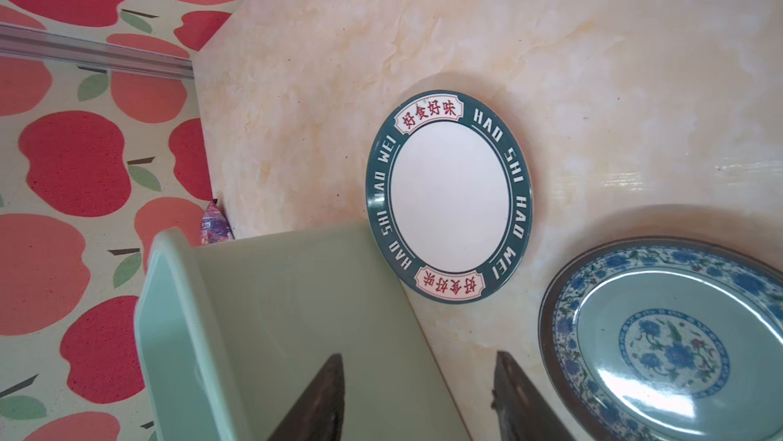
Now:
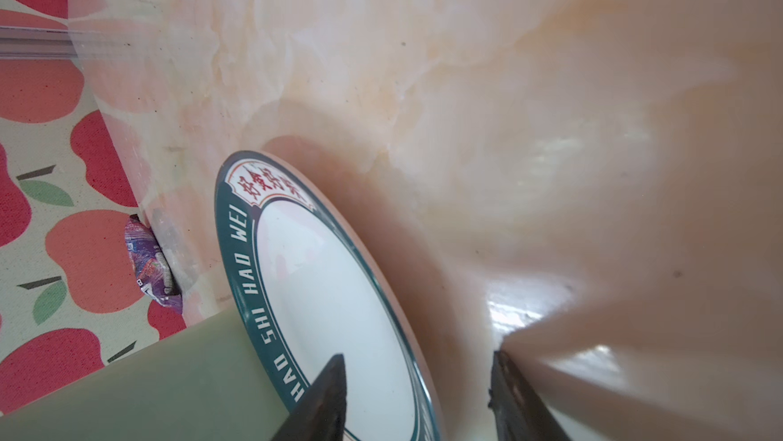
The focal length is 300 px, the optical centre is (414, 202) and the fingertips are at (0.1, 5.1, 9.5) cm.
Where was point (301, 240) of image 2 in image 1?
[436, 147]
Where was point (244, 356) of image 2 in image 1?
[358, 247]
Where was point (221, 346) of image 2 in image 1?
[331, 242]
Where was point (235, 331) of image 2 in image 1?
[355, 230]
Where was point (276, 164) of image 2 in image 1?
[450, 92]
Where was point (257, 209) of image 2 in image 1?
[407, 135]
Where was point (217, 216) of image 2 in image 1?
[372, 146]
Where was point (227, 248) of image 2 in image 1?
[372, 168]
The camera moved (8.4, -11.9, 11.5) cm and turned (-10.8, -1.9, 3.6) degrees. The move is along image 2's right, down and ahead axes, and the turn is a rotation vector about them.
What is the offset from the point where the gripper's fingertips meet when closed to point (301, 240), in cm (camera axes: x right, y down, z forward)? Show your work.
Same point in image 1: (436, 147)
Lens distortion: small
Without the rotation = (436, 147) rotated by (10.8, 1.9, -3.6) degrees = (442, 84)
Parallax in y = 84 - 240 = -156 px
Pixels from centre = 84 - 202 = -118 px
Depth = (focal length * move down - pixels from centre * move ahead) / parallax = (300 * (-11.9) - (-118) * 11.5) / (-156) = (-3570 - (-1357)) / (-156) = -2213 / (-156) = 14.2 cm
Right of the camera = (x - centre x) * depth / focal length = (301 - 414) * 14.2 / 300 = -5.3 cm
Down from the camera = (y - centre y) * depth / focal length = (240 - 202) * 14.2 / 300 = 1.8 cm
Offset = (right, down, depth) - fingertips = (-5.3, 1.8, 14.2) - (0.1, 5.1, 9.5) = (-5.4, -3.3, 4.7) cm
Is that point where the fingertips would close? no
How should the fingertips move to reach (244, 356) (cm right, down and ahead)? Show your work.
Same point in image 1: (358, 247)
Lens distortion: small
Without the rotation = (358, 247) rotated by (10.8, 1.9, -3.6) degrees = (370, 193)
Parallax in y = 193 - 356 = -163 px
Pixels from centre = 193 - 202 = -9 px
Depth = (focal length * move down - pixels from centre * move ahead) / parallax = (300 * (-11.9) - (-9) * 11.5) / (-163) = (-3570 - (-103.5)) / (-163) = -3466.5 / (-163) = 21.3 cm
Right of the camera: about -12.1 cm
Down from the camera: about 10.2 cm
Offset = (right, down, depth) - fingertips = (-12.1, 10.2, 21.3) - (0.1, 5.1, 9.5) = (-12.2, 5.1, 11.8) cm
Is that point where the fingertips would close? no
